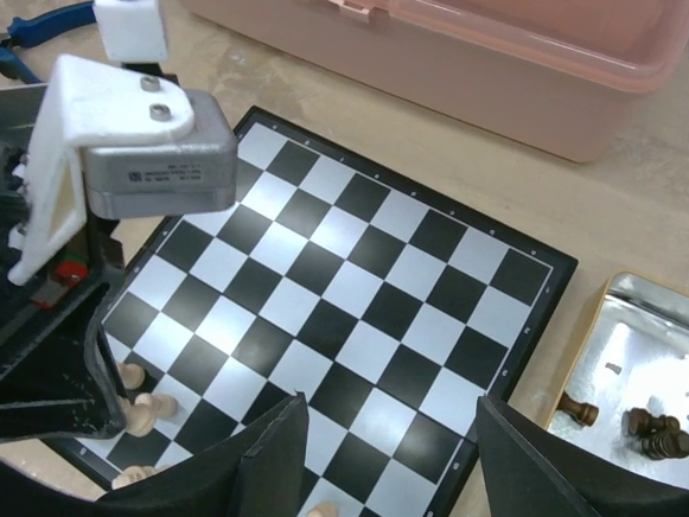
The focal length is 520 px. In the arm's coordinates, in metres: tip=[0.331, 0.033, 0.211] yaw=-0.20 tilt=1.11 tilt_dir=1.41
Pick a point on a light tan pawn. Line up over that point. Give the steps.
Light tan pawn: at (323, 515)
Going straight down, the gripper lands at: (416, 443)
Error right in the picture: about -0.056 m
Error up in the picture: about -0.040 m
Picture right, in the arm's axes = (cos(yaw), sin(yaw)) = (cos(-0.20), sin(-0.20)) = (0.980, -0.199)
Picture up, in the arm's axes = (-sin(yaw), cos(yaw)) = (0.199, 0.980)
Move = error right * picture right + error up * picture up = -0.056 * (0.980, -0.199) + (-0.040) * (0.199, 0.980) = (-0.063, -0.028) m
New position = tip + move = (0.331, 0.033) + (-0.063, -0.028) = (0.268, 0.005) m
Distance to move = sqrt((-0.063)^2 + (-0.028)^2) = 0.069 m
Lined up before moving (within 0.02 m)? 0.069 >= 0.02, so no
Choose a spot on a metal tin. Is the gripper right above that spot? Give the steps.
Metal tin: at (675, 358)
Going straight down, the gripper lands at: (416, 443)
Error right in the picture: about 0.171 m
Error up in the picture: about 0.050 m
Picture right, in the arm's axes = (cos(yaw), sin(yaw)) = (cos(-0.20), sin(-0.20)) = (0.980, -0.199)
Picture up, in the arm's axes = (-sin(yaw), cos(yaw)) = (0.199, 0.980)
Move = error right * picture right + error up * picture up = 0.171 * (0.980, -0.199) + 0.050 * (0.199, 0.980) = (0.178, 0.015) m
New position = tip + move = (0.331, 0.033) + (0.178, 0.015) = (0.509, 0.048) m
Distance to move = sqrt(0.178^2 + 0.015^2) = 0.179 m
Lined up (within 0.02 m)? 0.179 >= 0.02, so no
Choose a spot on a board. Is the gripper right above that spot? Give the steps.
Board: at (348, 293)
Going straight down, the gripper lands at: (416, 443)
Error right in the picture: about -0.045 m
Error up in the picture: about 0.099 m
Picture right, in the arm's axes = (cos(yaw), sin(yaw)) = (cos(-0.20), sin(-0.20)) = (0.980, -0.199)
Picture up, in the arm's axes = (-sin(yaw), cos(yaw)) = (0.199, 0.980)
Move = error right * picture right + error up * picture up = -0.045 * (0.980, -0.199) + 0.099 * (0.199, 0.980) = (-0.024, 0.106) m
New position = tip + move = (0.331, 0.033) + (-0.024, 0.106) = (0.307, 0.139) m
Distance to move = sqrt((-0.024)^2 + 0.106^2) = 0.109 m
Lined up (within 0.02 m)? 0.109 >= 0.02, so no
